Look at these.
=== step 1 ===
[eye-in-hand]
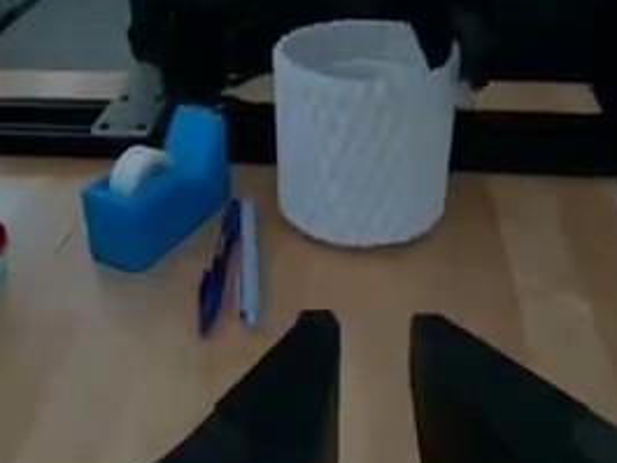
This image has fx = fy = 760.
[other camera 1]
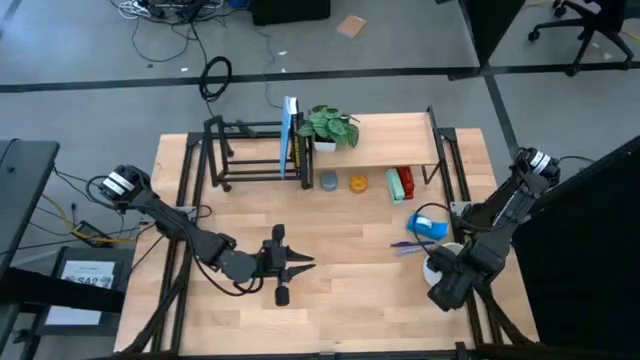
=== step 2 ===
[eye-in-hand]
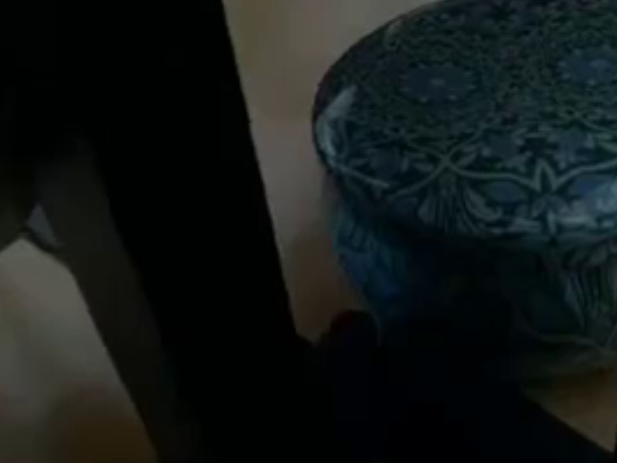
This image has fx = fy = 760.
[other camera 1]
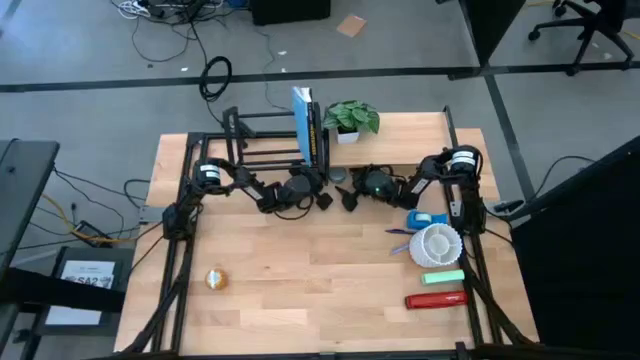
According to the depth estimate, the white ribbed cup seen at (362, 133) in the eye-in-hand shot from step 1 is 18.0 inches from the camera.
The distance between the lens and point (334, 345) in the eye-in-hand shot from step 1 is 3.7 inches.
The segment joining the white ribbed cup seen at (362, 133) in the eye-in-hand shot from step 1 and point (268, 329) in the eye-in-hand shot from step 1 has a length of 5.1 inches.
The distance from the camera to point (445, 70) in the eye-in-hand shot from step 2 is 4.8 inches.
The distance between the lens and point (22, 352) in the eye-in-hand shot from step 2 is 5.7 inches.
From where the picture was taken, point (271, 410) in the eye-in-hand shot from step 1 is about 2.9 inches away.
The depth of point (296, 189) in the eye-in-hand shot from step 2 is 7.0 inches.
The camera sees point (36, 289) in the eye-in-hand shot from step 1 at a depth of 19.0 inches.
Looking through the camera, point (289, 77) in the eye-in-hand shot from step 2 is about 8.5 inches away.
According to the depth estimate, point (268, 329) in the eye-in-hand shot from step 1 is 17.7 inches from the camera.
